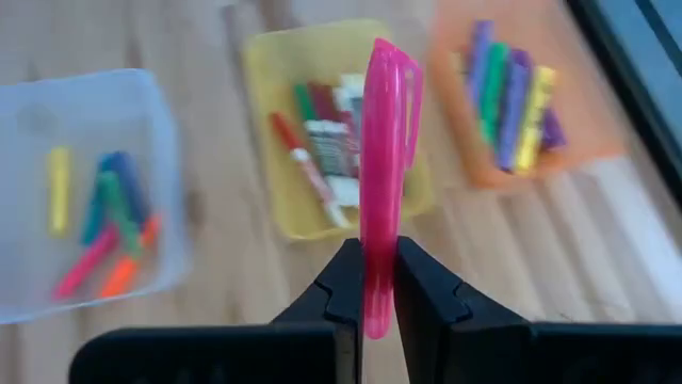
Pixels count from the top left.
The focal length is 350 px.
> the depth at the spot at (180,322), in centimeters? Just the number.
29.7
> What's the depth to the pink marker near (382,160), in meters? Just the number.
0.089
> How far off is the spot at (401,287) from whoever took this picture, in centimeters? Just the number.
8.5
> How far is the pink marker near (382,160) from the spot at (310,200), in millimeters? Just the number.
247
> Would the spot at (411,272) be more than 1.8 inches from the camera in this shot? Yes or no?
yes
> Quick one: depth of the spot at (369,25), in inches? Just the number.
12.4
